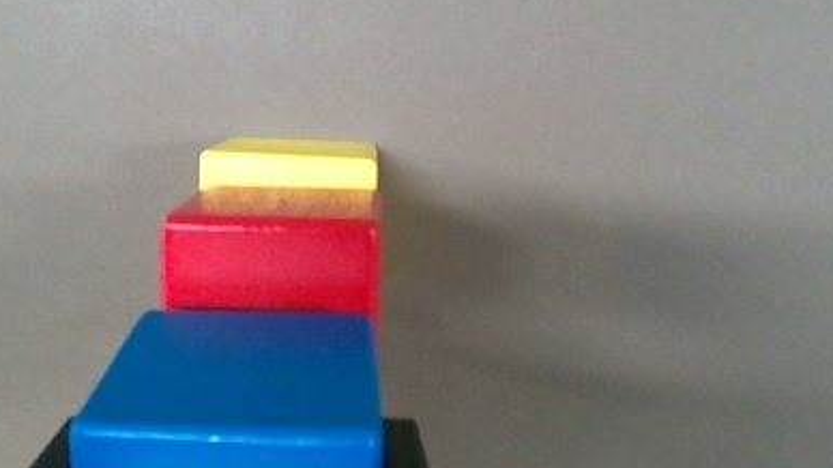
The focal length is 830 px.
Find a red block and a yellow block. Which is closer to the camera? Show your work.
Red block: pixel (297, 250), depth ≈ 18.0 cm
Yellow block: pixel (243, 159), depth ≈ 23.0 cm
Comparison: 18.0 < 23.0
Closer to the camera: red block
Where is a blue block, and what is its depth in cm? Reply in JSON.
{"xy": [230, 439], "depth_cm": 13.3}
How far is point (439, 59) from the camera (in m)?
0.269
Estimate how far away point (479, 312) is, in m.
0.277
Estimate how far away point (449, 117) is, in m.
0.271
